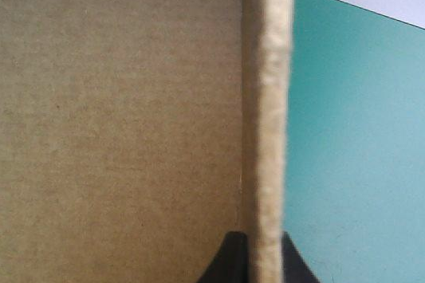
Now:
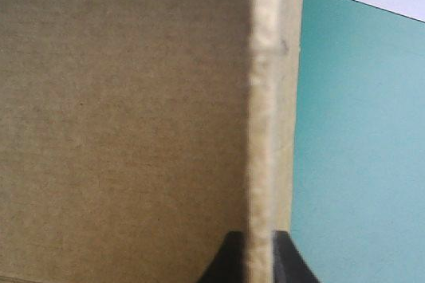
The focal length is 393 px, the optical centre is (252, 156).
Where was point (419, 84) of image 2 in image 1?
[389, 79]
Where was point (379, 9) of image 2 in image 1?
[361, 11]
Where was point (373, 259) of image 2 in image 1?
[331, 227]
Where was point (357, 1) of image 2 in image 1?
[342, 4]
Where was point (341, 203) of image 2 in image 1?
[308, 179]
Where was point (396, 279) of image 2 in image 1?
[349, 245]
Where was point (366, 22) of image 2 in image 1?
[347, 23]
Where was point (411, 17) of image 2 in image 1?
[388, 20]
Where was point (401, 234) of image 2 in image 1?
[358, 208]
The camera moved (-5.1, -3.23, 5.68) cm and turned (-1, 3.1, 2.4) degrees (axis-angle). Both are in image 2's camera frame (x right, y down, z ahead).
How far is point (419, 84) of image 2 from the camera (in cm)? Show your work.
Same point in image 1: (389, 79)
Lens distortion: small
Without the rotation = (389, 79) rotated by (1, -3.1, -2.4) degrees = (363, 68)
Parallax in x = 363 - 419 = -56 px
Pixels from centre = 363 - 252 = 111 px
Depth = (focal length * move right - pixels from centre * move ahead) / parallax = (393 * (-5.1) - 111 * 5.68) / (-56) = (-2004.3 - 630.48) / (-56) = -2634.78 / (-56) = 47.0 cm
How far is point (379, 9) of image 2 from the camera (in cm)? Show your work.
Same point in image 1: (361, 11)
Lens distortion: small
Without the rotation = (361, 11) rotated by (1, -3.1, -2.4) degrees = (333, 1)
Parallax in x = 333 - 379 = -46 px
Pixels from centre = 333 - 252 = 81 px
Depth = (focal length * move right - pixels from centre * move ahead) / parallax = (393 * (-5.1) - 81 * 5.68) / (-46) = (-2004.3 - 460.08) / (-46) = -2464.38 / (-46) = 53.6 cm
